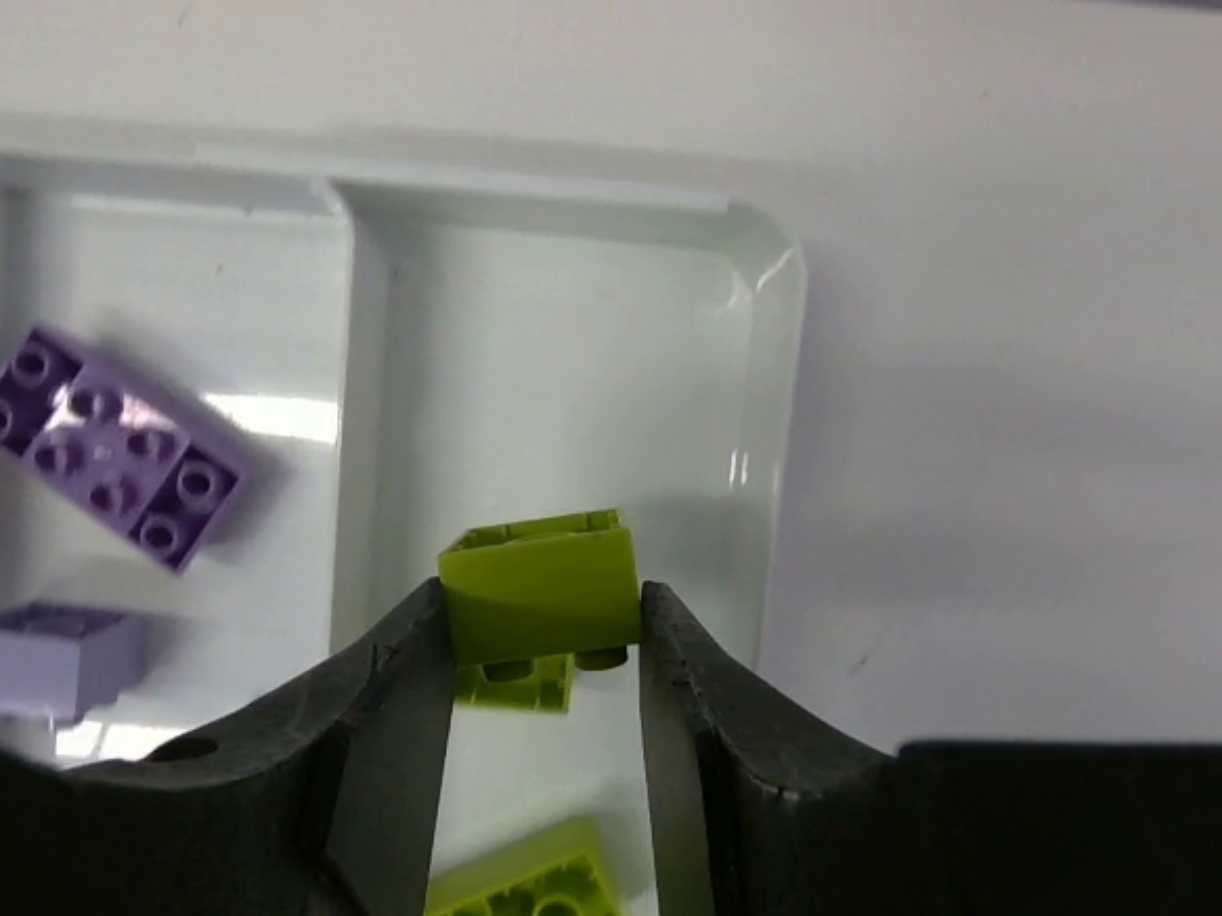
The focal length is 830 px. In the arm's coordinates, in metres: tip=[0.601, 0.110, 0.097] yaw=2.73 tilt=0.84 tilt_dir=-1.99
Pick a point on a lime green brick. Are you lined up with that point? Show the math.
Lime green brick: pixel (541, 562)
Spot straight below the gripper: (546, 601)
Offset right in the picture ≈ 0.000 m
Offset up in the picture ≈ 0.009 m
Picture right, in the arm's axes = (cos(yaw), sin(yaw)) = (cos(2.73), sin(2.73)) = (-0.916, 0.400)
Picture up, in the arm's axes = (-sin(yaw), cos(yaw)) = (-0.400, -0.916)
Move = offset right × picture right + offset up × picture up = 0.000 × (-0.916, 0.400) + 0.009 × (-0.400, -0.916) = (-0.004, -0.008) m
New position = tip + move = (0.601, 0.110) + (-0.004, -0.008) = (0.597, 0.102) m
Distance to move = √((-0.004)² + (-0.008)²) = 0.009 m
Lined up (within 0.02 m)? 0.009 < 0.02, so yes
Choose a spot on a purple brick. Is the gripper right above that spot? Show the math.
Purple brick: pixel (110, 445)
Spot straight below the gripper: (546, 601)
Offset right in the picture ≈ -0.108 m
Offset up in the picture ≈ 0.029 m
Picture right, in the arm's axes = (cos(yaw), sin(yaw)) = (cos(2.73), sin(2.73)) = (-0.916, 0.400)
Picture up, in the arm's axes = (-sin(yaw), cos(yaw)) = (-0.400, -0.916)
Move = offset right × picture right + offset up × picture up = -0.108 × (-0.916, 0.400) + 0.029 × (-0.400, -0.916) = (0.087, -0.070) m
New position = tip + move = (0.601, 0.110) + (0.087, -0.070) = (0.688, 0.040) m
Distance to move = √(0.087² + (-0.070)²) = 0.112 m
Lined up (within 0.02 m)? 0.112 ≥ 0.02, so no
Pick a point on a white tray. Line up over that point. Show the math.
White tray: pixel (780, 315)
Spot straight below the gripper: (546, 601)
Offset right in the picture ≈ 0.052 m
Offset up in the picture ≈ 0.060 m
Picture right, in the arm's axes = (cos(yaw), sin(yaw)) = (cos(2.73), sin(2.73)) = (-0.916, 0.400)
Picture up, in the arm's axes = (-sin(yaw), cos(yaw)) = (-0.400, -0.916)
Move = offset right × picture right + offset up × picture up = 0.052 × (-0.916, 0.400) + 0.060 × (-0.400, -0.916) = (-0.072, -0.034) m
New position = tip + move = (0.601, 0.110) + (-0.072, -0.034) = (0.529, 0.076) m
Distance to move = √((-0.072)² + (-0.034)²) = 0.080 m
Lined up before moving (within 0.02 m)? 0.080 ≥ 0.02, so no
